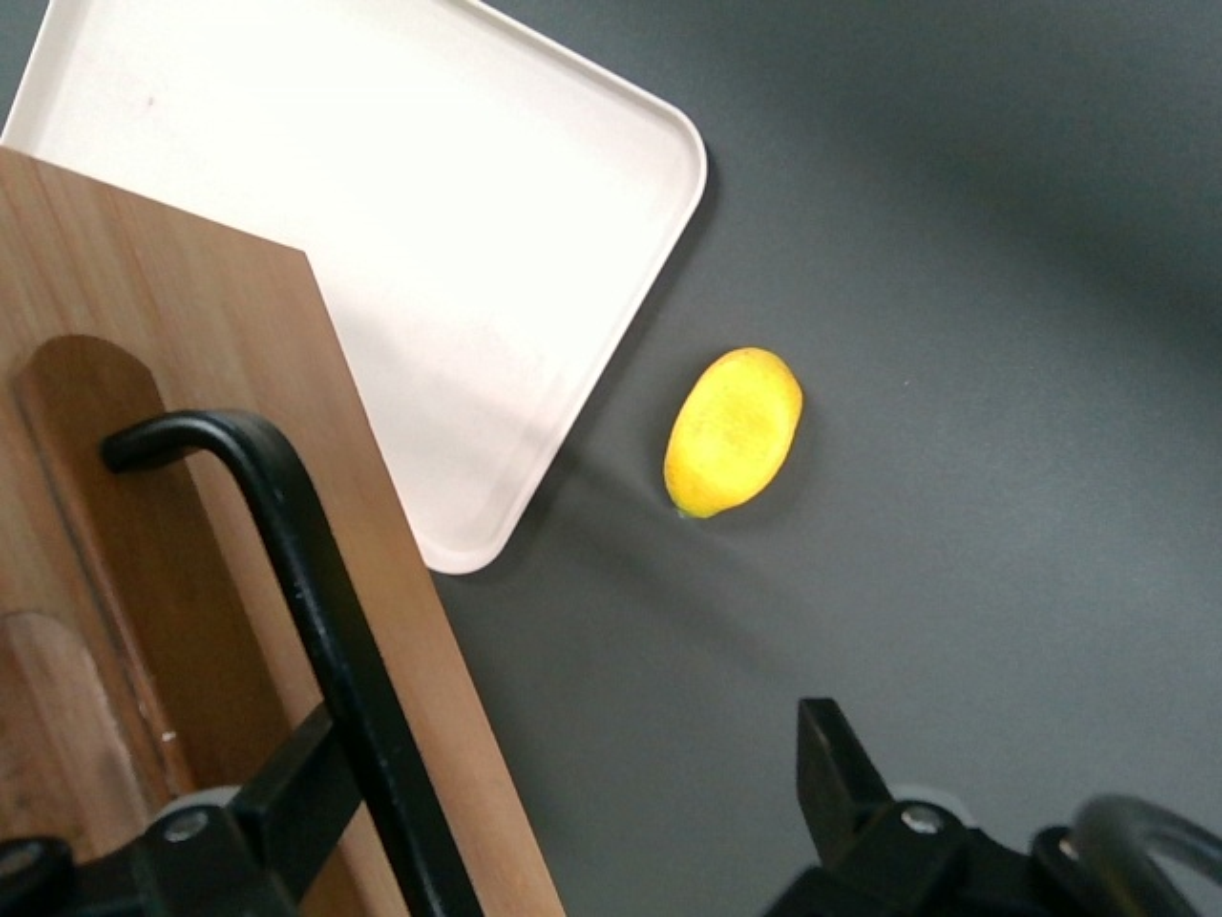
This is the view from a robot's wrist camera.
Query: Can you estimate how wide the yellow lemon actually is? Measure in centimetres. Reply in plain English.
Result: The yellow lemon has a width of 5 cm.
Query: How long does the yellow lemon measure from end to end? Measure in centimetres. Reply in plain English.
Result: The longest visible dimension of the yellow lemon is 9 cm.
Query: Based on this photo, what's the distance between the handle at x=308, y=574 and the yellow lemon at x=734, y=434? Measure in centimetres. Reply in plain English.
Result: In the real scene, the handle and the yellow lemon are separated by 24 cm, point to point.
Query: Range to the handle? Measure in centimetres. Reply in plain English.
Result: The image puts the handle at a depth of 13 cm.
